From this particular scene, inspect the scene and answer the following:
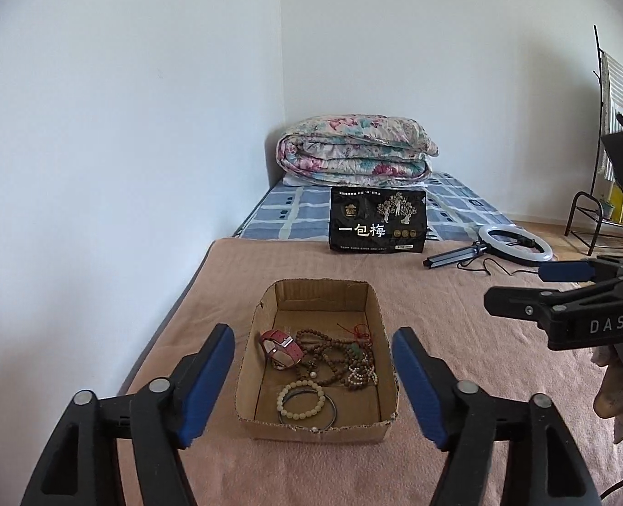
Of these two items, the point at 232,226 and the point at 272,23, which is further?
the point at 272,23

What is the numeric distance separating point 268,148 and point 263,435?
1193 millimetres

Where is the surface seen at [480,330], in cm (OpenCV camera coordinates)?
(29.4, 13.4, 41.3)

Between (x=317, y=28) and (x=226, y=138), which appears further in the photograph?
(x=317, y=28)

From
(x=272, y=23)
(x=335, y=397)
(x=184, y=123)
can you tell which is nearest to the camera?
(x=335, y=397)

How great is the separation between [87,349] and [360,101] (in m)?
1.69

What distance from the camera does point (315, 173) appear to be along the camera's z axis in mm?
1226

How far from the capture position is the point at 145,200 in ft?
1.38

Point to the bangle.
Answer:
[308,408]

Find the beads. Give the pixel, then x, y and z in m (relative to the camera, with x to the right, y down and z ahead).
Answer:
(337,357), at (0.038, 0.150, 0.385)

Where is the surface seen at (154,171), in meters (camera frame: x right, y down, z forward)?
(-0.284, -0.149, 0.438)

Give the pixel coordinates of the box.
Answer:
(383, 321)

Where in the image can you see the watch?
[280,348]

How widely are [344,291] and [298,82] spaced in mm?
1467

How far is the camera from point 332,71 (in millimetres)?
1406

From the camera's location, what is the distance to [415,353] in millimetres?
98

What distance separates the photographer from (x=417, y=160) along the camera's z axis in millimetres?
1186

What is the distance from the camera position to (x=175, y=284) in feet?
1.70

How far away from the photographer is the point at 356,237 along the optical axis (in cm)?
64.8

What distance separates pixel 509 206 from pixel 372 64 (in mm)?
1369

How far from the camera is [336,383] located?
346mm
